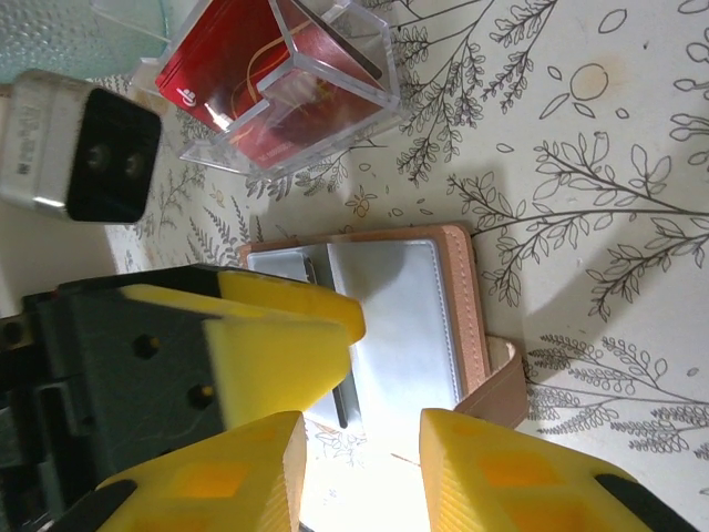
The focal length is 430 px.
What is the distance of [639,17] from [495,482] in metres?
0.11

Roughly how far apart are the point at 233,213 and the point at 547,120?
19.6cm

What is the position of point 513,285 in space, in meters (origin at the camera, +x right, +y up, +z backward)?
(0.051, -0.006, -0.141)

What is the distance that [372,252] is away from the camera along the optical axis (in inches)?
6.75

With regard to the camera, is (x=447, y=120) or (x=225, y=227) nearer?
(x=447, y=120)

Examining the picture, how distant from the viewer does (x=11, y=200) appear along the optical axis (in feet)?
0.42

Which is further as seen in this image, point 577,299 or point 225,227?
point 225,227

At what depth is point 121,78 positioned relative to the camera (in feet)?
1.14

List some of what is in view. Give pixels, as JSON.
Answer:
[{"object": "clear plastic box", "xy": [366, 67]}]

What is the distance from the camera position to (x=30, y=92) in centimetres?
12.3

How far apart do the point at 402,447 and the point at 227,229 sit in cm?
16.9

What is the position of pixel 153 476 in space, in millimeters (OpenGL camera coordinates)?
(-31, -32, -65)

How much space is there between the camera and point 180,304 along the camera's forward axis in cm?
10.9

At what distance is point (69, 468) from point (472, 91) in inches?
6.16

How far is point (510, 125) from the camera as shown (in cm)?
12.8

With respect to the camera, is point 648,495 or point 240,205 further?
point 240,205

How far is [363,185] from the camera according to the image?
17.9 centimetres

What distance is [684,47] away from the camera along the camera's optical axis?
9.5 centimetres
